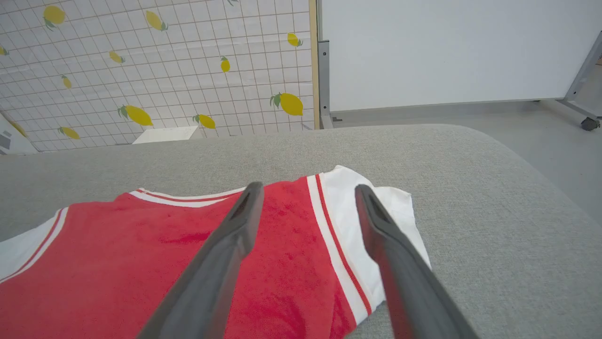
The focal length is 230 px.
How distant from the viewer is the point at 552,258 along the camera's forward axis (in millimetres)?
196

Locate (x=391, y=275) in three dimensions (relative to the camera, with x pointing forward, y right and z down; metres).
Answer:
(0.069, 0.027, 0.032)

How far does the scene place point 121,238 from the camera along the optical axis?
22.2 cm

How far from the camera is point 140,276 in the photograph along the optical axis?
0.189 metres

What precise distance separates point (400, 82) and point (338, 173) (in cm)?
89.2

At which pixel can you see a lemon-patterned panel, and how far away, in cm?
[164,71], 76.7 cm

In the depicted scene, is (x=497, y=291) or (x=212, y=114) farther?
(x=212, y=114)

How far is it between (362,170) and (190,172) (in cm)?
22.4

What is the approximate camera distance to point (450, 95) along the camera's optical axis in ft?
3.339

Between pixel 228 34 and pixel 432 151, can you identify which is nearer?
pixel 432 151

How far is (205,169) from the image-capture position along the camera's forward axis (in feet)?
1.006

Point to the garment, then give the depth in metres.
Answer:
(141, 264), 0.198 metres

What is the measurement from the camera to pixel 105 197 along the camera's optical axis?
27.2cm

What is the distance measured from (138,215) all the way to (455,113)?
1.263 meters

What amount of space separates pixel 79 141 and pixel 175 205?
42.03 inches

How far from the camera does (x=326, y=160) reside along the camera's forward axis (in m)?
0.306

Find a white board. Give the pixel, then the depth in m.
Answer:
(447, 47), 0.891 m

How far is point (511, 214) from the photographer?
23.3 centimetres

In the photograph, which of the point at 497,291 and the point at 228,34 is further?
the point at 228,34

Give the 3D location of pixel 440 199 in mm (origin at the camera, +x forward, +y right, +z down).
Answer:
(247, 150, 34)
